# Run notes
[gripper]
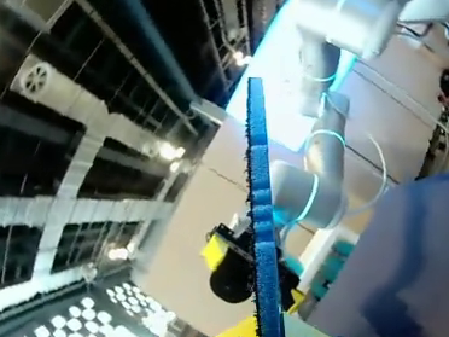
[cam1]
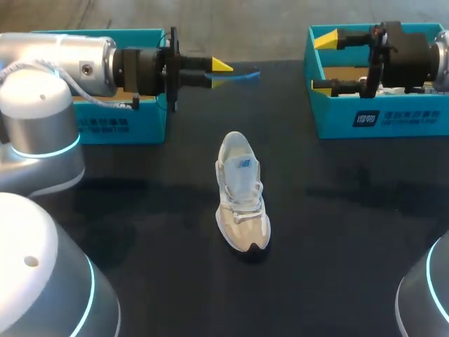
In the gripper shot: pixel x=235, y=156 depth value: 2.28 m
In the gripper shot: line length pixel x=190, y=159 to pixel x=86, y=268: 4.28 m
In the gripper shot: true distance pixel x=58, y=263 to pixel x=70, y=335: 1.86 m
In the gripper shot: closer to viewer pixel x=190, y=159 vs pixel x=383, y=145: pixel x=383, y=145
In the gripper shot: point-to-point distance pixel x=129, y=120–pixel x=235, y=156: 3.51 m
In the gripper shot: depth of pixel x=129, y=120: 4.96 m
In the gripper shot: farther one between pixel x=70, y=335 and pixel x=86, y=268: pixel x=86, y=268
